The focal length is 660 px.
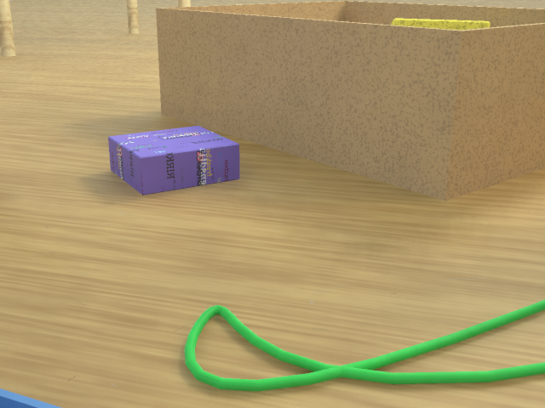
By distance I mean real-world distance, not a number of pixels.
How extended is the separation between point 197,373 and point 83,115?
563 millimetres

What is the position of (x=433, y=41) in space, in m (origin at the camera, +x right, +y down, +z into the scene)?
(0.112, -0.113, 0.462)

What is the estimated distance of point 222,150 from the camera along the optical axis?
20.27 inches

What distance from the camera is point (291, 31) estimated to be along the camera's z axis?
0.571 meters

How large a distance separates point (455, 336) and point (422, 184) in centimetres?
21.6

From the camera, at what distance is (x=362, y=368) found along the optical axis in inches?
10.76

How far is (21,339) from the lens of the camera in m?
0.298

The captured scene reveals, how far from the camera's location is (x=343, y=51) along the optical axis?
52.9 cm

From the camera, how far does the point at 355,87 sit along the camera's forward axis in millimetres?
528

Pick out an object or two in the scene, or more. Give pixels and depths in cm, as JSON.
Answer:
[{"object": "box", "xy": [174, 159], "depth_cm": 49.5}]

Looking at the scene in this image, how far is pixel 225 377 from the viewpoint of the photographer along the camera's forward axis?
0.271 metres

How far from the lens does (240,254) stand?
390 millimetres

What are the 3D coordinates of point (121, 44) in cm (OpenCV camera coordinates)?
(-34.9, -36.8, 152.0)
